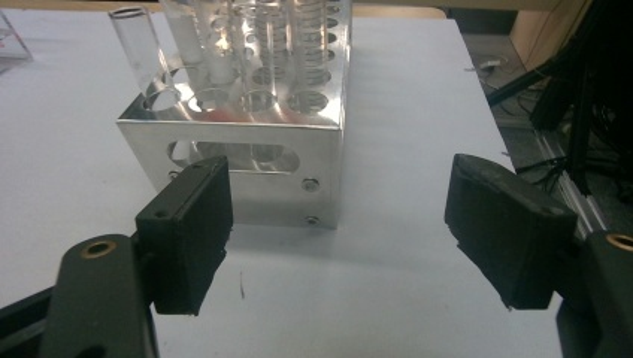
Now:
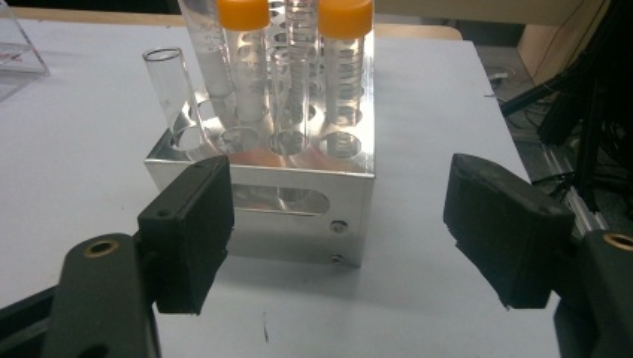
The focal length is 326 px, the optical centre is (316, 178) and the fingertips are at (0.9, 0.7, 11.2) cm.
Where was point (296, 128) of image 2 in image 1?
[266, 88]
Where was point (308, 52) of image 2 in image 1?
[273, 15]
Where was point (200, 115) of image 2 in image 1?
[173, 80]
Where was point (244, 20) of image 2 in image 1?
out of view
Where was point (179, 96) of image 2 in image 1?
[150, 58]
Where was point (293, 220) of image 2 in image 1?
[265, 179]
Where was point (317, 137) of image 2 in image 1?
[286, 95]
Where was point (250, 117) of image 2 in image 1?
[221, 80]
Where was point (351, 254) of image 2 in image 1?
[326, 215]
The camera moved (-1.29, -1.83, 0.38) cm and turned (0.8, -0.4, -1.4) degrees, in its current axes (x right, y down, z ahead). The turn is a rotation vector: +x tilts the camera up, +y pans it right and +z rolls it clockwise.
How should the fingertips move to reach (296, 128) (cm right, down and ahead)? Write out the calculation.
Match in image 1: (266, 88)
Lens distortion: small
Corrected for the turn = (266, 88) rotated by (-0.8, 0.4, 1.4) degrees = (271, 92)
Parallax in y = 92 - 128 = -36 px
Pixels from centre = 92 - 178 = -86 px
Depth = (focal length * move down - pixels from centre * move ahead) / parallax = (326 * (-1.83) - (-86) * 0.38) / (-36) = (-596.58 - (-32.68)) / (-36) = -563.9 / (-36) = 15.7 cm
Right of the camera = (x - centre x) * depth / focal length = (296 - 316) * 15.7 / 326 = -1.0 cm
Down from the camera = (y - centre y) * depth / focal length = (128 - 178) * 15.7 / 326 = -2.4 cm
From the fingertips = (right, down, depth) - fingertips = (-1.0, -2.4, 15.7) - (0.9, 0.7, 11.2) = (-1.9, -3.1, 4.5) cm
Would closing now pinch that exact spot? no
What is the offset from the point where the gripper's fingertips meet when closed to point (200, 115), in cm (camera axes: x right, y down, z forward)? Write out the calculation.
Match in image 1: (173, 80)
Lens distortion: small
Corrected for the turn = (173, 80) rotated by (-0.8, 0.4, 1.4) degrees = (179, 82)
Parallax in y = 82 - 115 = -33 px
Pixels from centre = 82 - 178 = -96 px
Depth = (focal length * move down - pixels from centre * move ahead) / parallax = (326 * (-1.83) - (-96) * 0.38) / (-33) = (-596.58 - (-36.48)) / (-33) = -560.1 / (-33) = 17.0 cm
Right of the camera = (x - centre x) * depth / focal length = (200 - 316) * 17.0 / 326 = -6.0 cm
Down from the camera = (y - centre y) * depth / focal length = (115 - 178) * 17.0 / 326 = -3.3 cm
From the fingertips = (right, down, depth) - fingertips = (-6.0, -3.3, 17.0) - (0.9, 0.7, 11.2) = (-6.9, -4.0, 5.8) cm
Would closing now pinch that exact spot? no
